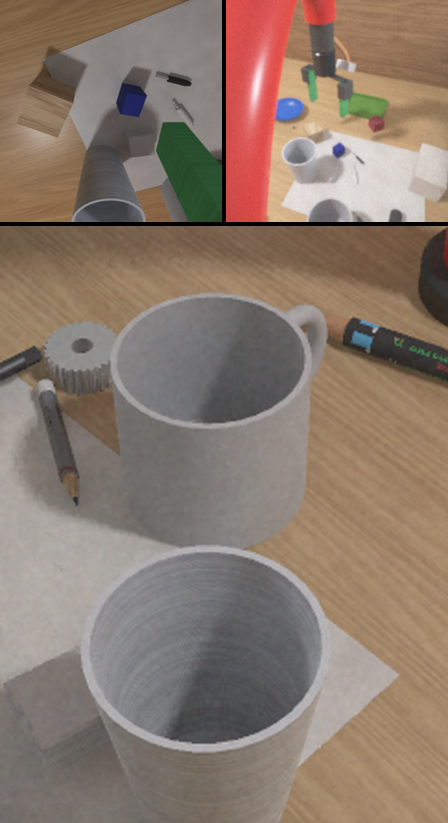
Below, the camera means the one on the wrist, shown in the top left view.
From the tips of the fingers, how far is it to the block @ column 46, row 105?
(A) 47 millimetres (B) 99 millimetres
B

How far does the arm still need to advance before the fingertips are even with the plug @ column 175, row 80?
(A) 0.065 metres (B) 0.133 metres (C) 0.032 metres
B

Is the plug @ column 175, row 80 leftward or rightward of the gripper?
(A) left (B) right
B

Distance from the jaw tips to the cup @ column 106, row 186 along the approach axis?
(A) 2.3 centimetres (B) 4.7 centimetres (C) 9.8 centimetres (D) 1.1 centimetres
B

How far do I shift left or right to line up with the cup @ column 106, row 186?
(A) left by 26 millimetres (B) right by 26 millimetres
B

